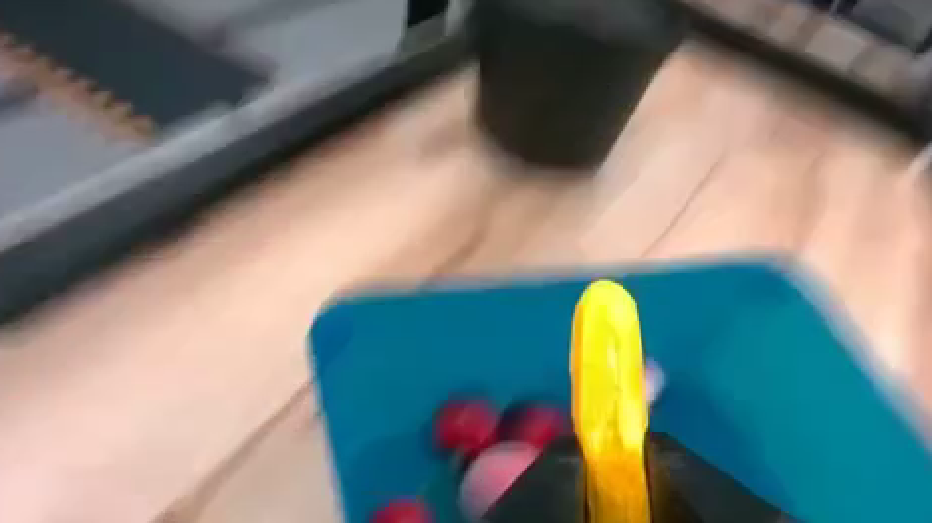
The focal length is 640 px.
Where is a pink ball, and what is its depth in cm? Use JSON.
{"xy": [488, 470], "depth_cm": 20.5}
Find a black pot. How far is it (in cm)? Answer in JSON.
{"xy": [576, 44], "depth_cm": 30.0}
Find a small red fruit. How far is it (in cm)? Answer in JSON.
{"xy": [466, 424], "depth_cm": 22.9}
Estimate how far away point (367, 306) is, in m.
0.187
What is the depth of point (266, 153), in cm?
31.0
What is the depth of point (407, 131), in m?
0.370
